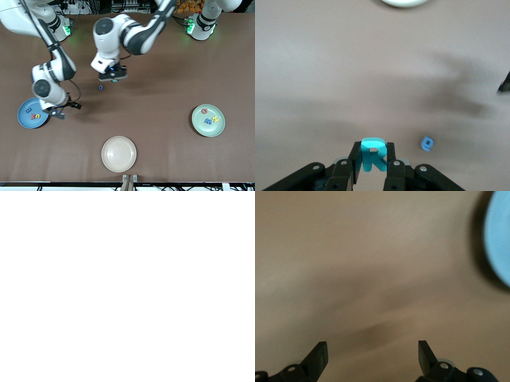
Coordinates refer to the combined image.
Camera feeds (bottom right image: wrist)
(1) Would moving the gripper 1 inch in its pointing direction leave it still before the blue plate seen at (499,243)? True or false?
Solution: True.
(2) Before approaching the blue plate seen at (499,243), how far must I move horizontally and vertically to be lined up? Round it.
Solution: Jog 7 inches to the right and 5 inches up.
